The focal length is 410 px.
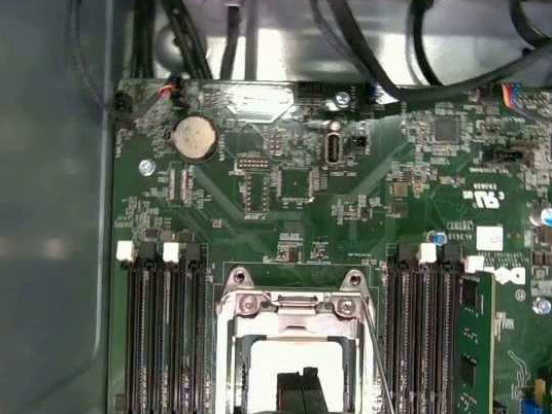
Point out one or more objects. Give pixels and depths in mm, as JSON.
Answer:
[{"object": "cpu cover", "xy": [294, 304], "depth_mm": 190}, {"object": "chip", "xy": [294, 358], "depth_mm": 186}]

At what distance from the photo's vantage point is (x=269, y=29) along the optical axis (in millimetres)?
219

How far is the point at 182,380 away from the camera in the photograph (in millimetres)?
192

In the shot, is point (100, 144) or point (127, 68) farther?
point (127, 68)

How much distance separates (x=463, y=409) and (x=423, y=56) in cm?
17.1

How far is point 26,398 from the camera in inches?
5.24

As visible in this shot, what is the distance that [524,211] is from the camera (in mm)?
200

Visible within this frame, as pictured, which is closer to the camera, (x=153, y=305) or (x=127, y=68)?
(x=153, y=305)

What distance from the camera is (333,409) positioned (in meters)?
0.185

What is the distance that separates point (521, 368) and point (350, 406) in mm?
86

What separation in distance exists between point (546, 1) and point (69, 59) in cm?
24.1

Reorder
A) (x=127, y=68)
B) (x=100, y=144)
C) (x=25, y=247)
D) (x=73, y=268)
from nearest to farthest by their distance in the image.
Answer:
(x=25, y=247) < (x=73, y=268) < (x=100, y=144) < (x=127, y=68)

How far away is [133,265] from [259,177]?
2.83 inches

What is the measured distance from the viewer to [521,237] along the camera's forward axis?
19.9 centimetres

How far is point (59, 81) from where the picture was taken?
0.154 meters

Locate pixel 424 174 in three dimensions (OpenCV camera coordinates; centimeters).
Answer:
(7.3, -1.6, 20.1)

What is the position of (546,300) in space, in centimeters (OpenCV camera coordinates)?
(13.2, 4.5, 19.6)

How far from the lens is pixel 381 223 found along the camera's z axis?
0.199 m
